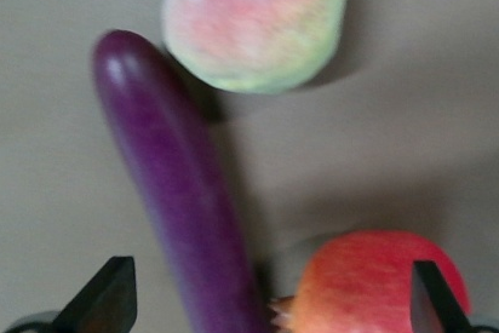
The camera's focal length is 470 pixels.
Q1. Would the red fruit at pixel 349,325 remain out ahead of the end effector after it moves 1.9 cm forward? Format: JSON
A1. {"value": false}

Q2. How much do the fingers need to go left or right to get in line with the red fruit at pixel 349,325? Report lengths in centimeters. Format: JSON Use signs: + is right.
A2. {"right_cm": 2.6}

